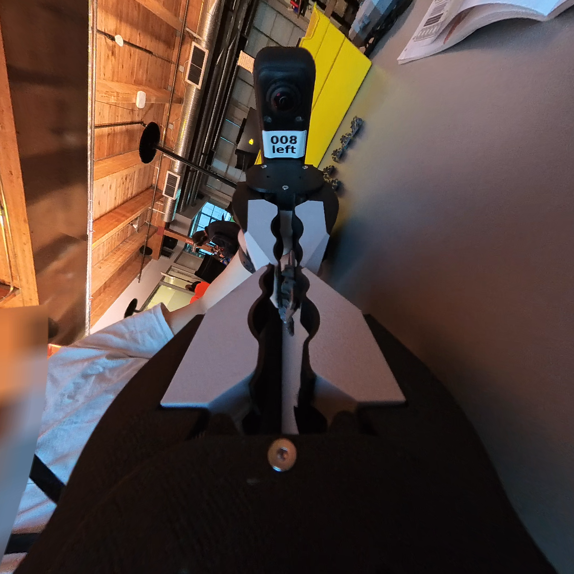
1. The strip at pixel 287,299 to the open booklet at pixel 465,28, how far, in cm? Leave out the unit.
19.3
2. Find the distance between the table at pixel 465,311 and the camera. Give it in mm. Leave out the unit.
94
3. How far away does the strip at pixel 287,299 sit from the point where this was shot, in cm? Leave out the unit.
14.6
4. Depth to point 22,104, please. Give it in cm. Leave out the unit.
225.4
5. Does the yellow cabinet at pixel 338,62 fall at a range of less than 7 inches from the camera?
No
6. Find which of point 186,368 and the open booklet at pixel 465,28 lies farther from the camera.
open booklet at pixel 465,28
